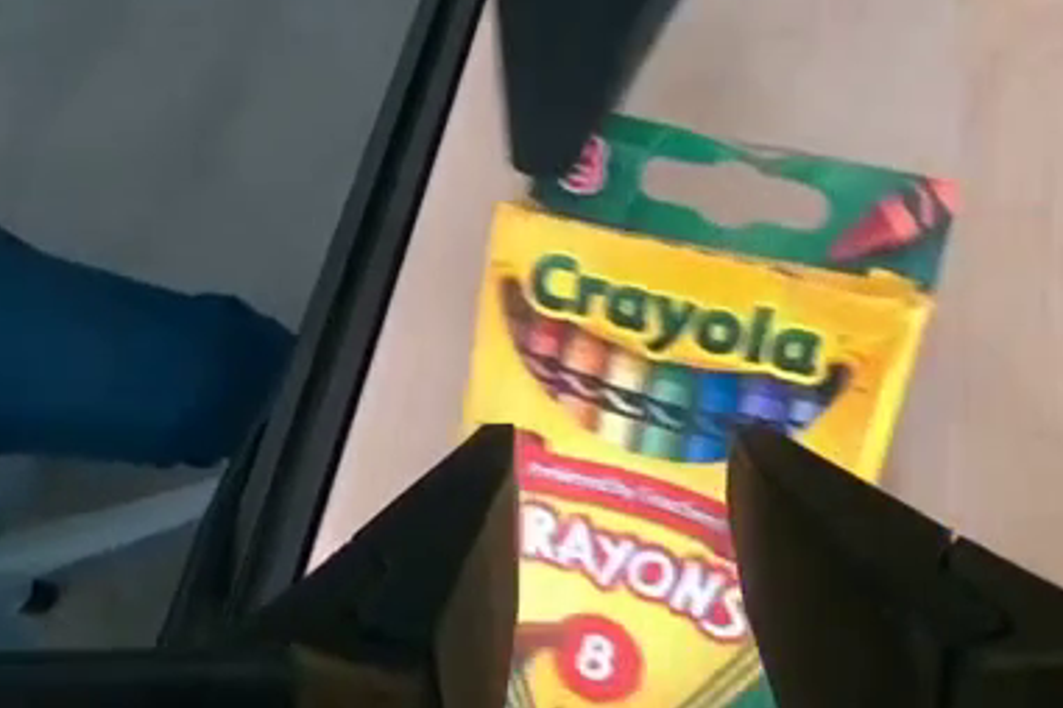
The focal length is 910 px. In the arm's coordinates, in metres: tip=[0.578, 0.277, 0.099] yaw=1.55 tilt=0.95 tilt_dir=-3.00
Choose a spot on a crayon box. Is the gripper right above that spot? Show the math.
Crayon box: at (698, 455)
Going straight down, the gripper lands at: (682, 572)
Gap right in the image ≈ 0.005 m
Gap up in the image ≈ 0.014 m
Image right, in the arm's axes = (cos(yaw), sin(yaw)) = (cos(1.55), sin(1.55)) = (0.021, 1.000)
Image up, in the arm's axes = (-sin(yaw), cos(yaw)) = (-1.000, 0.021)
Move = gap right × image right + gap up × image up = 0.005 × (0.021, 1.000) + 0.014 × (-1.000, 0.021) = (-0.014, 0.005) m
Target = tip + move = (0.578, 0.277) + (-0.014, 0.005) = (0.564, 0.282) m
Length of the move = √((-0.014)² + 0.005²) = 0.015 m
Lined up (within 0.02 m)? 0.015 < 0.02, so yes
